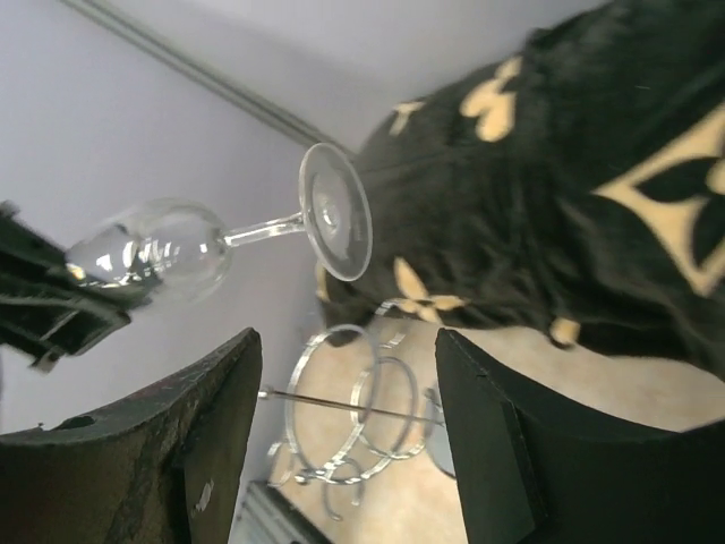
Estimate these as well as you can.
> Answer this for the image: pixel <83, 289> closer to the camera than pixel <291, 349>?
Yes
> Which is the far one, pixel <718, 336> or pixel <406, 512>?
pixel <406, 512>
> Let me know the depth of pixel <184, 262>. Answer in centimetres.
25.7
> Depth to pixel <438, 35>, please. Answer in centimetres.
58.4
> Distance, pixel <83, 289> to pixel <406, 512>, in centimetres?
51.7
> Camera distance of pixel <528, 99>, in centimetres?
39.0
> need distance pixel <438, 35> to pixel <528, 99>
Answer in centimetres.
25.6
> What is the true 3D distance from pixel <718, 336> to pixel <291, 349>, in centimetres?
77.5
